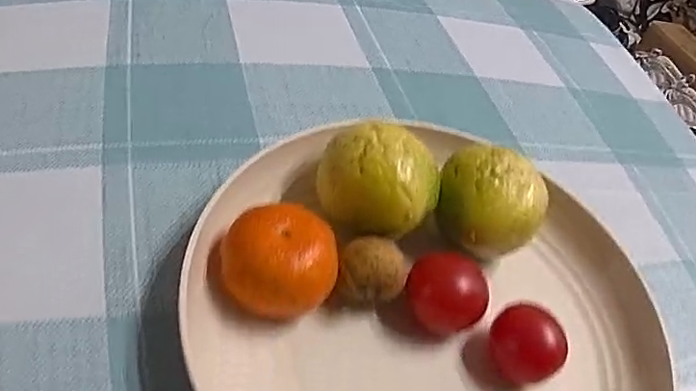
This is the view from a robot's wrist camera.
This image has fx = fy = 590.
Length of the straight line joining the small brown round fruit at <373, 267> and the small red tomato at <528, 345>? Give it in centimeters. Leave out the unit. 6.3
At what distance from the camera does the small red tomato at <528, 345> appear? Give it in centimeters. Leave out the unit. 20.9
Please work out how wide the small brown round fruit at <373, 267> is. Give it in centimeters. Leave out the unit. 2.5
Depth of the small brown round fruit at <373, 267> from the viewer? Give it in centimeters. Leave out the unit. 21.0
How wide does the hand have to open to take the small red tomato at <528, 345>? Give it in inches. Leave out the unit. 1.1
